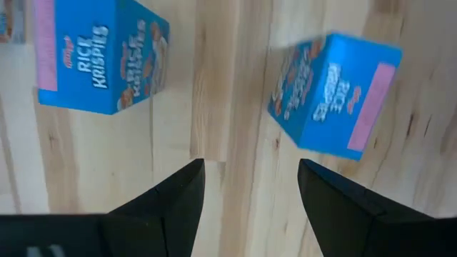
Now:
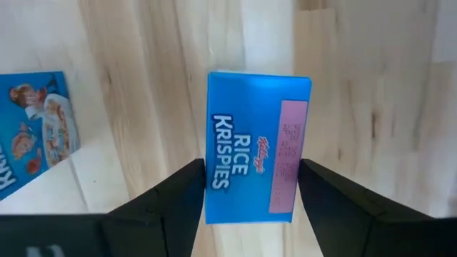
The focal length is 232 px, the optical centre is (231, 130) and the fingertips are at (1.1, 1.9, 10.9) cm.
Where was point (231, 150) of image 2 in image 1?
[334, 93]
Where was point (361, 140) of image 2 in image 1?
[396, 135]
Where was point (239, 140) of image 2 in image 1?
[341, 86]
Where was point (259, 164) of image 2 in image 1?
[350, 108]
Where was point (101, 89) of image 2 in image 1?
[195, 44]
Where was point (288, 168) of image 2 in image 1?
[369, 115]
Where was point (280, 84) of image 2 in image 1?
[380, 50]
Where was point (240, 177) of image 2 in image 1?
[334, 115]
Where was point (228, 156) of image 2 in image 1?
[330, 97]
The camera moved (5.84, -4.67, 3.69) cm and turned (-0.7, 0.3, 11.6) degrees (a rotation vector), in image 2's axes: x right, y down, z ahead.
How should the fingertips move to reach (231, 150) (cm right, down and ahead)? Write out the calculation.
Match in image 1: (334, 93)
Lens distortion: small
Without the rotation = (334, 93) rotated by (0.7, -0.3, -11.6) degrees = (323, 70)
Shift in x = 323 − 231 = 92 px
Pixels from centre = 323 − 231 = 92 px
Depth = (focal length × move right − pixels from centre × move ahead) / shift = (232 × 5.84 − 92 × 3.69) / 92 = (1354.88 − 339.48) / 92 = 1015.4 / 92 = 11.0 cm
Right of the camera = (x − centre x) × depth / focal length = (231 − 231) × 11.0 / 232 = 0.0 cm
Down from the camera = (y − centre y) × depth / focal length = (150 − 130) × 11.0 / 232 = 0.9 cm
From the fingertips = (right, down, depth) − fingertips = (0.0, 0.9, 11.0) − (1.1, 1.9, 10.9) = (-1.1, -1.0, 0.1) cm
Between the fingers? yes
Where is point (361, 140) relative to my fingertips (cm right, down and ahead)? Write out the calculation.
Match in image 1: (396, 135)
Lens distortion: small
Without the rotation = (396, 135) rotated by (0.7, -0.3, -11.6) degrees = (392, 99)
Shift in y = 99 − 140 = -41 px
Pixels from centre = 99 − 130 = -31 px
Depth = (focal length × move down − pixels from centre × move ahead) / shift = (232 × (-4.67) − (-31) × 3.69) / (-41) = (-1083.44 − (-114.39)) / (-41) = -969.05 / (-41) = 23.6 cm
Right of the camera ≈ 13.4 cm
Down from the camera ≈ 1.1 cm
From the fingertips = (right, down, depth) − fingertips = (13.4, 1.1, 23.6) − (1.1, 1.9, 10.9) = (12.3, -0.8, 12.7) cm
Between the fingers? no
